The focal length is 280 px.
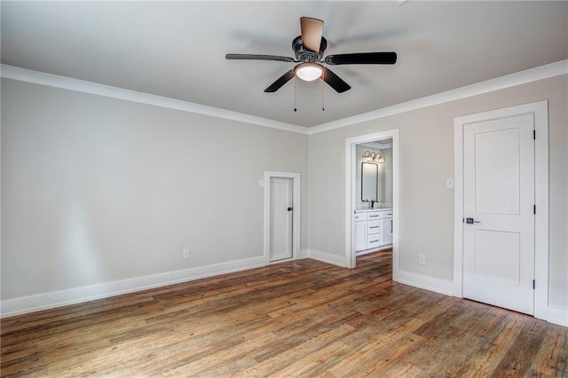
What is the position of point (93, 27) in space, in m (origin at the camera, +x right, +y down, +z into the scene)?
(-1.53, -1.30, 2.23)

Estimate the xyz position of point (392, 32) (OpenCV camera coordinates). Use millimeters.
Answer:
(890, -1282, 2277)

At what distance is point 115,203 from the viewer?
11.7 feet

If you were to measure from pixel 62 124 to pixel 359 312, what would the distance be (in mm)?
3996

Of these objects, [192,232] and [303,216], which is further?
[303,216]

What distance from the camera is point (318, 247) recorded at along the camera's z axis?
5.43m

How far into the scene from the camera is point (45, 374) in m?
2.00

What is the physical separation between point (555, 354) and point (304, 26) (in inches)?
126

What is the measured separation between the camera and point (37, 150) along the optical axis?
310 centimetres

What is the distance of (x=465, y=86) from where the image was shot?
134 inches

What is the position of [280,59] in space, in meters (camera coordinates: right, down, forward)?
(-0.03, -1.01, 2.17)

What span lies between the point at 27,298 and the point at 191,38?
3.24 m

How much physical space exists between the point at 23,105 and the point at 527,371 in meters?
5.25

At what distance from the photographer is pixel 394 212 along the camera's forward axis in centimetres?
416

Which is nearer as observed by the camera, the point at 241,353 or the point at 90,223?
the point at 241,353

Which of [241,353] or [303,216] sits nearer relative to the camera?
[241,353]

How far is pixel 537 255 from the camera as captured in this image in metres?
2.94

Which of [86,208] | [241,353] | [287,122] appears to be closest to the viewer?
[241,353]

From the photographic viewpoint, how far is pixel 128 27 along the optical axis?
225cm

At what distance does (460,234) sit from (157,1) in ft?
12.9

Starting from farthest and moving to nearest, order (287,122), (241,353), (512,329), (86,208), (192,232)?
1. (287,122)
2. (192,232)
3. (86,208)
4. (512,329)
5. (241,353)

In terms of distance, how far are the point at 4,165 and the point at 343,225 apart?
180 inches

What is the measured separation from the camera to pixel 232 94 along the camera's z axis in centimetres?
372
